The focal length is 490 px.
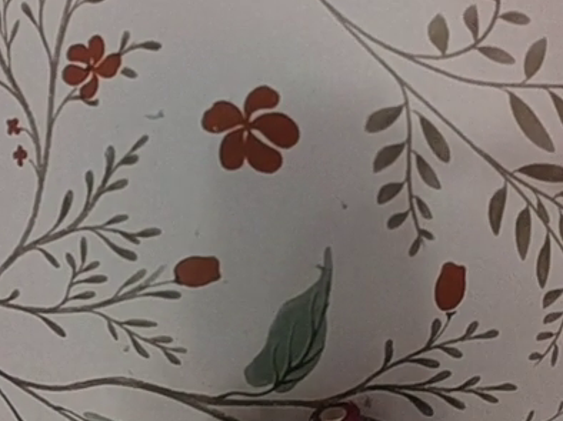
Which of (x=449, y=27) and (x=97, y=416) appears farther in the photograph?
(x=97, y=416)

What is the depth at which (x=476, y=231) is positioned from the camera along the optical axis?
87 mm

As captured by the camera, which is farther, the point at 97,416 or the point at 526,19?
the point at 97,416

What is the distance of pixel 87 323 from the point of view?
9.9 cm

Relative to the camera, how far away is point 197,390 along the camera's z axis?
0.098 m

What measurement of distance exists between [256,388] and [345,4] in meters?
0.078

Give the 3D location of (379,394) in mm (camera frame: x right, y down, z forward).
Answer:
(20, 38, 94)

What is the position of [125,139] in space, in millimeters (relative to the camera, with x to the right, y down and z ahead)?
(-31, -14, 92)

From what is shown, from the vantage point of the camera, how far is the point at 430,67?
0.084 meters

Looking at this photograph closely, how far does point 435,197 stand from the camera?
87mm

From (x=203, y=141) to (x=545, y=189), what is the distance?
66 mm

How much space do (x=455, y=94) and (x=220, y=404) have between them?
0.257 feet

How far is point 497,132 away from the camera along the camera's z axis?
0.275 feet

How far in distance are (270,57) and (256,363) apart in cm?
6.0

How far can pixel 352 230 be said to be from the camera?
0.090 metres

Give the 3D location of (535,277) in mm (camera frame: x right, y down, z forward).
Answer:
(50, 13, 87)

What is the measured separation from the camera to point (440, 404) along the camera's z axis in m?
0.093

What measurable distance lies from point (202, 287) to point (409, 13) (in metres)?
0.066

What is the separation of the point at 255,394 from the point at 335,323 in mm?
23

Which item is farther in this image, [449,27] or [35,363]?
[35,363]

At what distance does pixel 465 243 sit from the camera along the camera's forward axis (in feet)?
0.287
